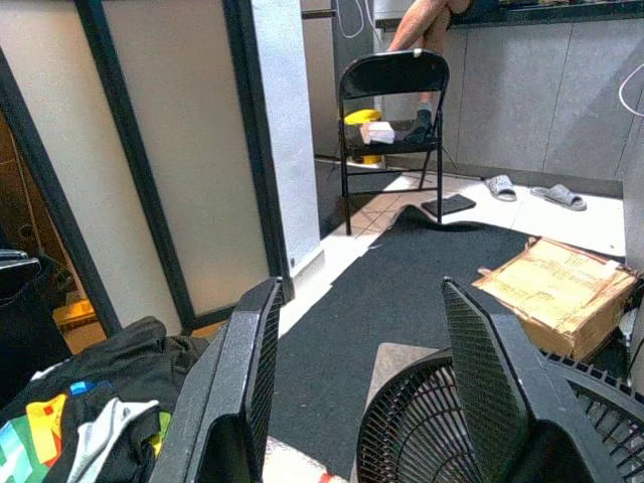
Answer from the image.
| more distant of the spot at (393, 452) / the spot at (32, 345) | the spot at (32, 345) |
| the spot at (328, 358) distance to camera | 1.150m |
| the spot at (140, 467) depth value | 0.345m |
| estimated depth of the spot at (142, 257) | 1.037m |
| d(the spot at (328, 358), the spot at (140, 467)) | 0.836m |
